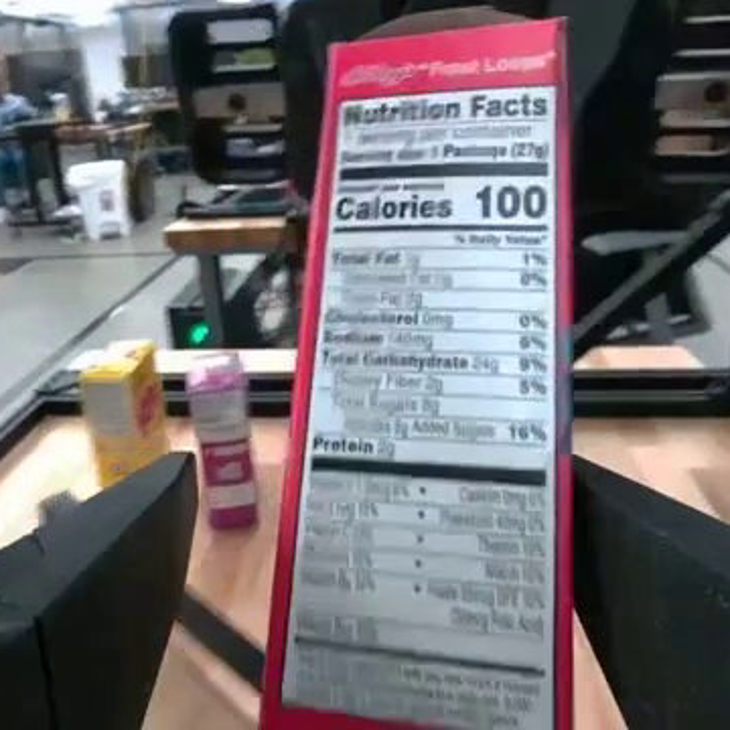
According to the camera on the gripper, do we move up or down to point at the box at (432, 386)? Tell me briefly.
Go up to aim at the box at (432, 386).
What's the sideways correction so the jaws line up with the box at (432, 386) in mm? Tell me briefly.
It's 7 mm right.
